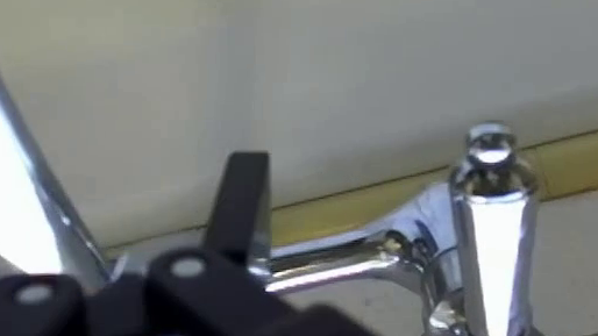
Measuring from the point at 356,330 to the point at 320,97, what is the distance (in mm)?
380

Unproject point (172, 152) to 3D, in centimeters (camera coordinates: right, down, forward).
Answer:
(-6.9, -0.9, 47.1)

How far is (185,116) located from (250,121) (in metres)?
0.041

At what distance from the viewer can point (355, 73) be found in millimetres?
477

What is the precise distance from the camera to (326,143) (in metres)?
0.446

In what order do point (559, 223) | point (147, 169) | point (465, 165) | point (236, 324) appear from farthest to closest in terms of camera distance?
point (147, 169)
point (559, 223)
point (465, 165)
point (236, 324)

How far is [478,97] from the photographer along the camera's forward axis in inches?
17.35

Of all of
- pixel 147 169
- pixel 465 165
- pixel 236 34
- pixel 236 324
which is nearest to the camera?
pixel 236 324

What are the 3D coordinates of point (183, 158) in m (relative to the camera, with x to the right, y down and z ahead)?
(-0.062, -0.006, 0.466)

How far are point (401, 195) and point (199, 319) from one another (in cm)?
33.3

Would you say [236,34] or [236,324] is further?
[236,34]

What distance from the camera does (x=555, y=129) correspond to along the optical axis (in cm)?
42.7

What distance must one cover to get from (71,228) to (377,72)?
300 mm

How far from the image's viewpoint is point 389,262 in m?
0.266

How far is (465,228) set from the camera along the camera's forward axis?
7.86 inches

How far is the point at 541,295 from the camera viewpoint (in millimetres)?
369

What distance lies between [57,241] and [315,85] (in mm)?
297

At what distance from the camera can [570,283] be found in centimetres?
37.0

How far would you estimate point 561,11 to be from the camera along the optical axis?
0.470m

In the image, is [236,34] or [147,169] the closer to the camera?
[147,169]

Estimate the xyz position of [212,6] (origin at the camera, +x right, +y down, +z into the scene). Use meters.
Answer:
(-0.055, -0.103, 0.536)

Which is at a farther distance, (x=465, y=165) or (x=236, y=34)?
(x=236, y=34)

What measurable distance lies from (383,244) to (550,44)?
23.3 centimetres
